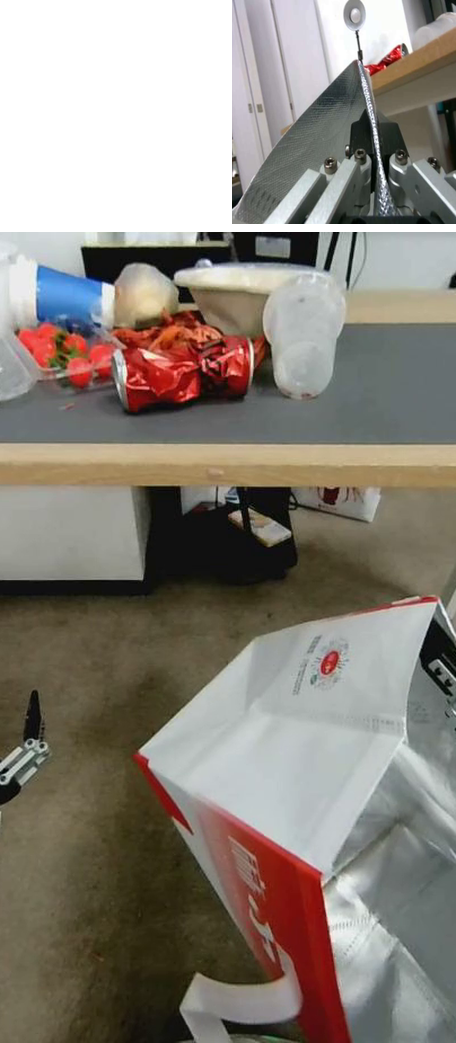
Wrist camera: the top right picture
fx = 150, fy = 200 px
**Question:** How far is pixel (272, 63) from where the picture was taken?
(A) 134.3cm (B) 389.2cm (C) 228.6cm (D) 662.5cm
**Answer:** A

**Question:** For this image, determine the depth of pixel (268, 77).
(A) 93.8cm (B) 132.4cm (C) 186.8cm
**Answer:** B

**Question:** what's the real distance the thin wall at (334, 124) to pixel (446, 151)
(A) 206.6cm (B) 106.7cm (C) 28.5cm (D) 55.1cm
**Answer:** B

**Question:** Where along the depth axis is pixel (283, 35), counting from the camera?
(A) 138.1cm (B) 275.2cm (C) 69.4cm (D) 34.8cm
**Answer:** A

